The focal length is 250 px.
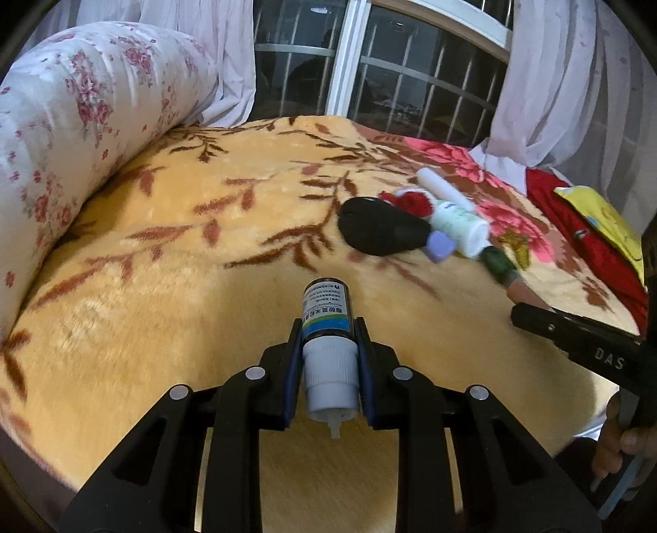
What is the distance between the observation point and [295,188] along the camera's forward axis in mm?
285

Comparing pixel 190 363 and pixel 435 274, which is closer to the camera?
pixel 190 363

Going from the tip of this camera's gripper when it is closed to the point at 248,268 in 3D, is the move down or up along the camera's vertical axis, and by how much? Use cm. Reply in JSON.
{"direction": "up", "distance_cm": 3.3}

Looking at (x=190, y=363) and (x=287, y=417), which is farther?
(x=190, y=363)

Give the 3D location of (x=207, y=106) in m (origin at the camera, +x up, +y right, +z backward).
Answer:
(0.373, -0.285, -0.453)

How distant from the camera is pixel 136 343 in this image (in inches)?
3.92

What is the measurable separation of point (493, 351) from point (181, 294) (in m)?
0.204

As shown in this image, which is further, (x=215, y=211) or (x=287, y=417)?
(x=215, y=211)

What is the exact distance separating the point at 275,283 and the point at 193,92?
0.447m

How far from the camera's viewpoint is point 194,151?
330 millimetres

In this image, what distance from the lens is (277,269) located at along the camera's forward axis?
0.599 ft

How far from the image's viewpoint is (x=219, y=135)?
417 millimetres

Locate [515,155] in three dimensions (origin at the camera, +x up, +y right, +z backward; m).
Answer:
(0.315, 0.525, -0.520)

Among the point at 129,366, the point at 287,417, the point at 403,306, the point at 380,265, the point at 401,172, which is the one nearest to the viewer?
the point at 287,417

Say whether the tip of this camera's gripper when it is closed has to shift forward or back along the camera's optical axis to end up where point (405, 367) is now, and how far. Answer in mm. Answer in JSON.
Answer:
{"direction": "back", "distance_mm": 50}

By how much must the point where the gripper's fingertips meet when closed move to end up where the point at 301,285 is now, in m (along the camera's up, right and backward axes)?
(0.022, -0.019, -0.038)

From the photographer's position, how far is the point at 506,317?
166 millimetres

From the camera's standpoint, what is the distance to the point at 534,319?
0.130 m

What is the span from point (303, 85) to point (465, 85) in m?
0.520

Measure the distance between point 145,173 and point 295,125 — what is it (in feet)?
1.172

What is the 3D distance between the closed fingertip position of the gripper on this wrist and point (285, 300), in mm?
37

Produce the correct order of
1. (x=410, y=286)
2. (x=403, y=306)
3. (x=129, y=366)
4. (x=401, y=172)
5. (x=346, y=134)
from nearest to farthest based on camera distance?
(x=129, y=366) < (x=403, y=306) < (x=410, y=286) < (x=401, y=172) < (x=346, y=134)

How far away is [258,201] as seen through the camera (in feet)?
0.829

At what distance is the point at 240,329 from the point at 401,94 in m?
0.783

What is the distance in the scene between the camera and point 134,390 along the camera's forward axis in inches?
3.16

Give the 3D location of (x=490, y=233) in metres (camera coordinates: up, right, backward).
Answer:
(0.051, 0.248, -0.333)

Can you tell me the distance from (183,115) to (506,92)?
763 millimetres
